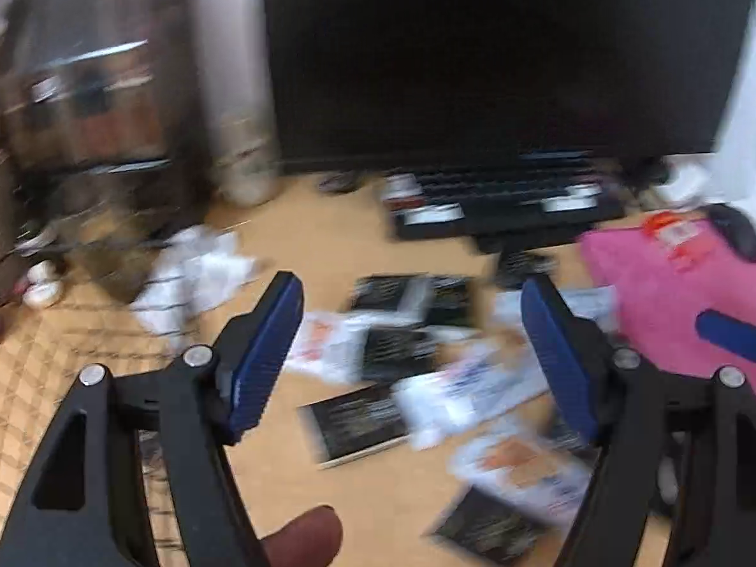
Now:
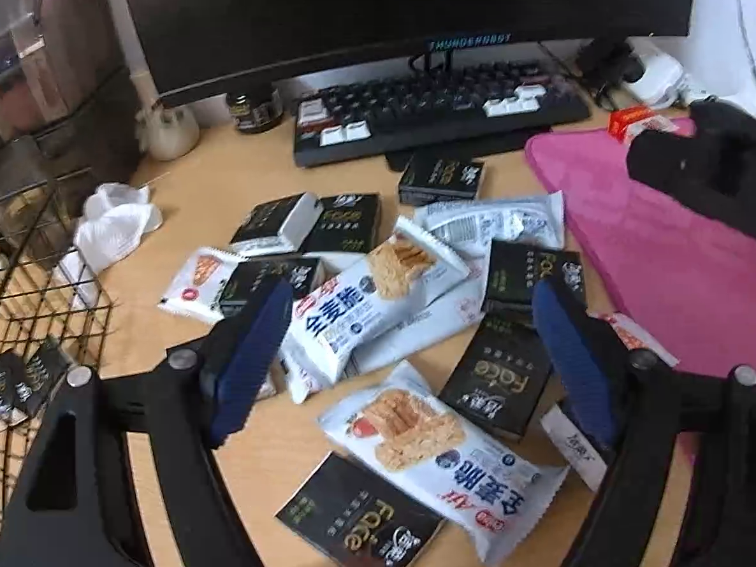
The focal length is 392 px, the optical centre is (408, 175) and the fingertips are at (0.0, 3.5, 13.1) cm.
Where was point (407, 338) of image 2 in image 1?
[510, 397]
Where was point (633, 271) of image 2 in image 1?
[664, 350]
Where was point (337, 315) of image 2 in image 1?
[470, 384]
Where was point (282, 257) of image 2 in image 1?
[404, 330]
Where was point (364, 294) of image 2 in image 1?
[485, 368]
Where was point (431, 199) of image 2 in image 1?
[513, 285]
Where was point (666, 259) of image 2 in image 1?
[687, 341]
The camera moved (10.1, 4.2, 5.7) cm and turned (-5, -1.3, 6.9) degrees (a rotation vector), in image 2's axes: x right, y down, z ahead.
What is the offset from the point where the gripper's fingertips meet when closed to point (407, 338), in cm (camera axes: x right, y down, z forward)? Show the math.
In image 1: (510, 397)
Lens distortion: too large to triangulate
Depth ~ 21.0 cm
Right of the camera ~ -0.1 cm
Down from the camera ~ 9.3 cm
Offset = (right, down, depth) - fingertips = (-0.1, 9.3, 21.0) - (0.0, 3.5, 13.1) = (-0.1, 5.8, 7.9) cm
Would the fingertips close on that exact spot? no
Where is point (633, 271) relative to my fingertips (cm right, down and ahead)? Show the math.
In image 1: (664, 350)
Lens distortion: too large to triangulate
Depth ~ 23.2 cm
Right of the camera ~ 15.4 cm
Down from the camera ~ 6.6 cm
Offset = (right, down, depth) - fingertips = (15.4, 6.6, 23.2) - (0.0, 3.5, 13.1) = (15.4, 3.1, 10.1) cm
Would the fingertips close on that exact spot? no
